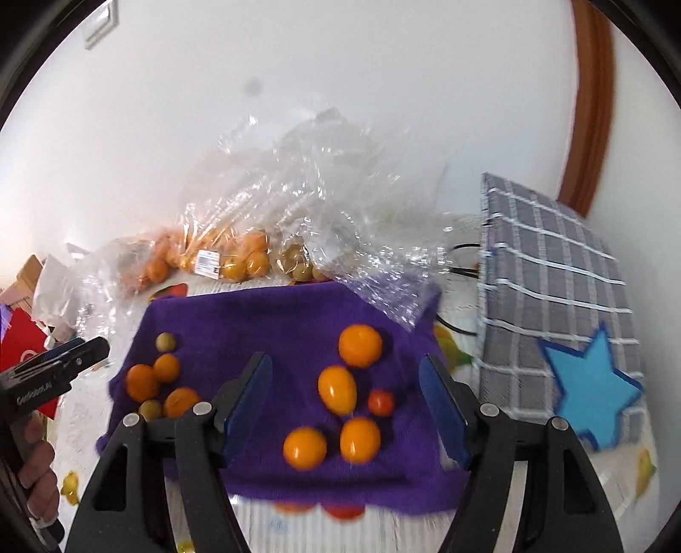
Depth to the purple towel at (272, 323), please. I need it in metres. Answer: 0.277m.
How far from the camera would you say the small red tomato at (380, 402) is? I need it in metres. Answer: 0.196m.
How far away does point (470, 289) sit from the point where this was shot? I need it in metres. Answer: 0.286m.
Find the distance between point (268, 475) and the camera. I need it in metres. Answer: 0.174m.
